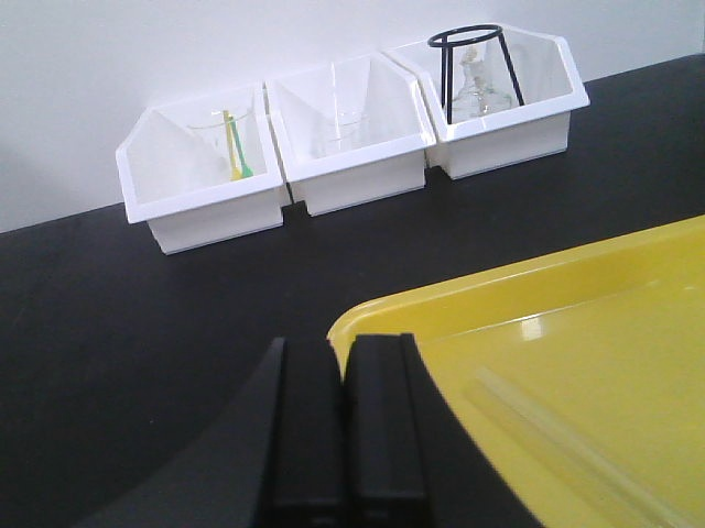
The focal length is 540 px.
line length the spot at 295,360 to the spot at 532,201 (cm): 45.5
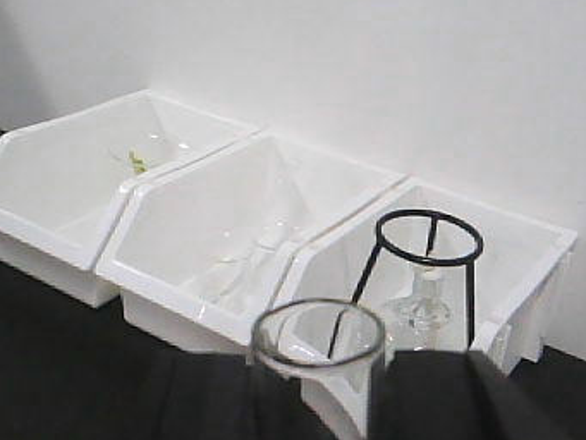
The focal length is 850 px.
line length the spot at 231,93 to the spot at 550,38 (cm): 32.9
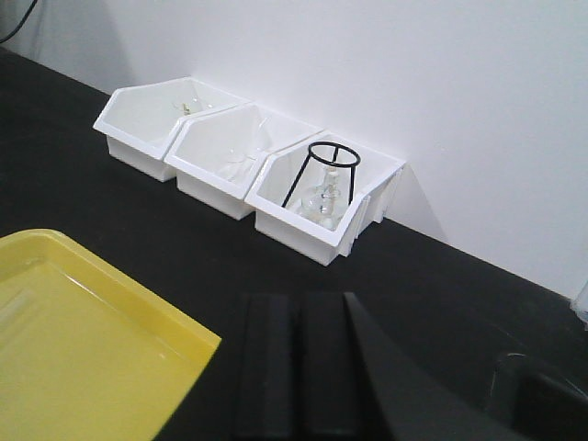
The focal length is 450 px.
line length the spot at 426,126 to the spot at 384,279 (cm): 25.7
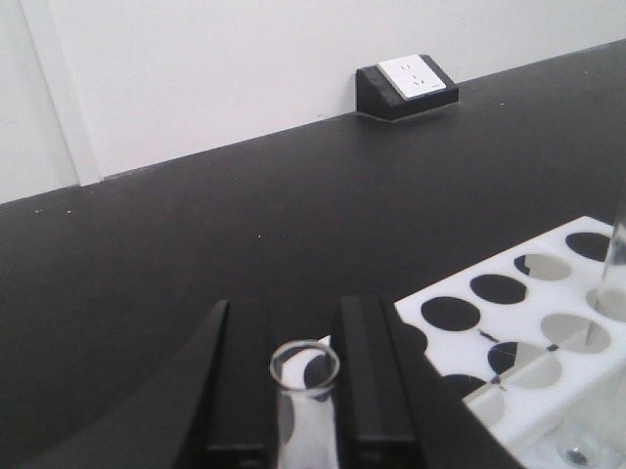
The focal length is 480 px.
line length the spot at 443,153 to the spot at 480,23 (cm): 42.7
